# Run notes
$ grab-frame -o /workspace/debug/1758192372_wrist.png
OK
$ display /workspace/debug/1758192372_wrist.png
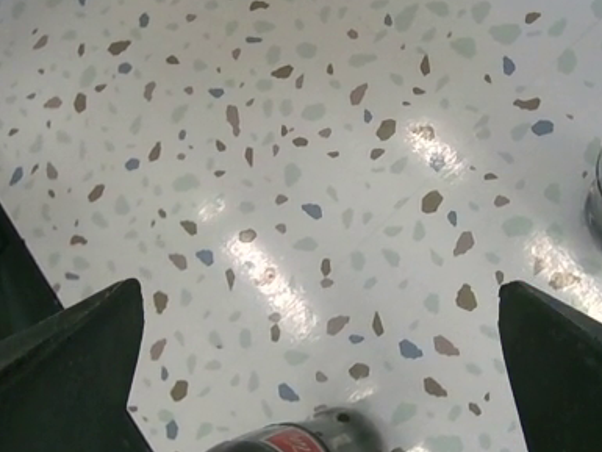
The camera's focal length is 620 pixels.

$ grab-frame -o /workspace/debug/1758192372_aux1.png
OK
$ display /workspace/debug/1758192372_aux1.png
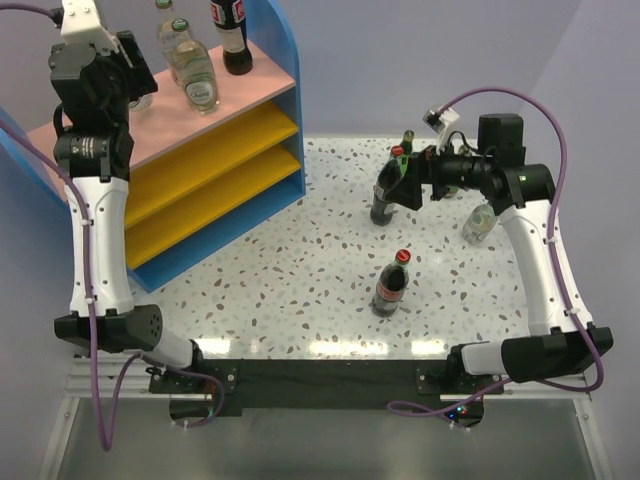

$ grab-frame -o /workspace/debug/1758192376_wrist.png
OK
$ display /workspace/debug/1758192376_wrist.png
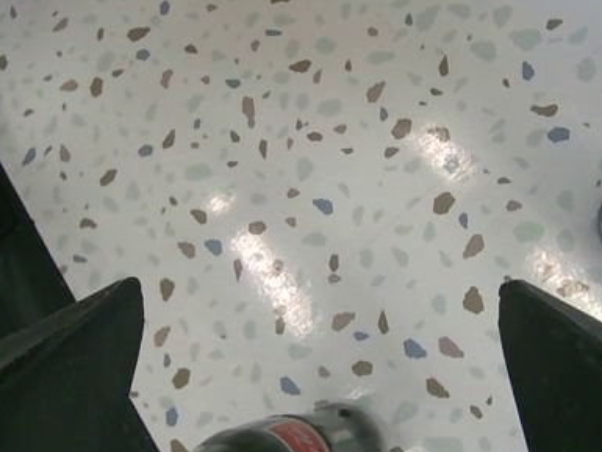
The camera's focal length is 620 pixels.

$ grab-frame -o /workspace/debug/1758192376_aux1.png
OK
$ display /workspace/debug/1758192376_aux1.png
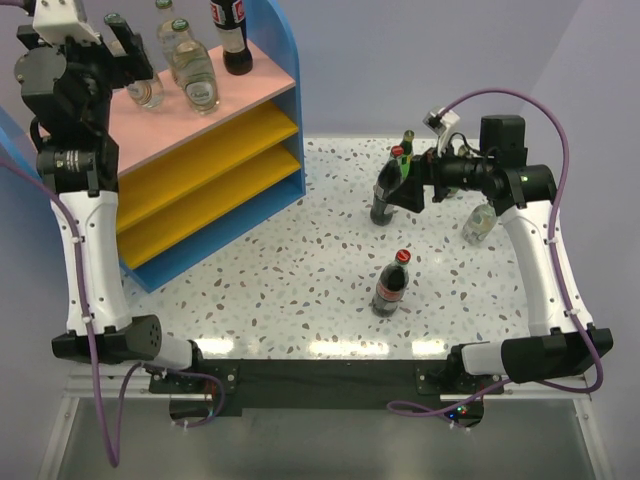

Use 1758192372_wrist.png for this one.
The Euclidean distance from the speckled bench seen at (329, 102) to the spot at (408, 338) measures 0.205 m.
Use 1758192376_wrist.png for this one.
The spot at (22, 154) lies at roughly 0.633 m from the camera.
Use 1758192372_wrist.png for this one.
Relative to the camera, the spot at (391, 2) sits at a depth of 0.513 m.
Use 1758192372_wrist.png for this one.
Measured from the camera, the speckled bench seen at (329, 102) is 0.517 m away.
